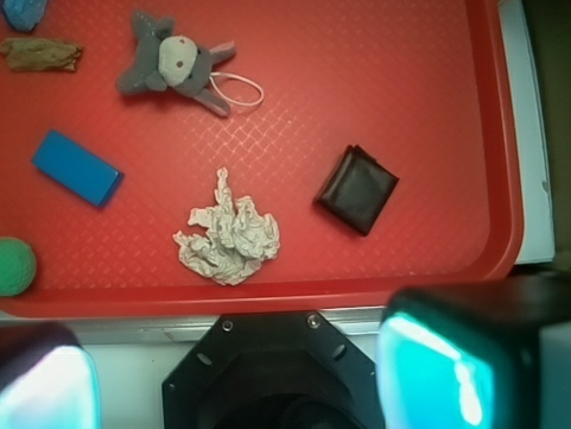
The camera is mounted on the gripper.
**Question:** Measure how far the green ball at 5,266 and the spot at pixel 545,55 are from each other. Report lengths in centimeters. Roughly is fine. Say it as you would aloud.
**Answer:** Forty-three centimetres.

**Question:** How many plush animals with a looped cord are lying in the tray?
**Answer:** Just one

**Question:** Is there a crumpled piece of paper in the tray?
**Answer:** Yes, there is

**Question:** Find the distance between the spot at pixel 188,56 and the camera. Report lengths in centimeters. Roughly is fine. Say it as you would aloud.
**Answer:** Twenty-five centimetres.

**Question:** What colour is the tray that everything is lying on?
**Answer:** Red

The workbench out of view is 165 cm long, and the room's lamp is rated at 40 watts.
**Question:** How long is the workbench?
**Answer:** The workbench is 165 cm long.

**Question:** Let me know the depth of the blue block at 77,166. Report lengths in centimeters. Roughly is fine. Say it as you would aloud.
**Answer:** Twenty-six centimetres.

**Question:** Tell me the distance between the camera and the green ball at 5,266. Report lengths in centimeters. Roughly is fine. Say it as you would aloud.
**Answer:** Twenty-three centimetres.

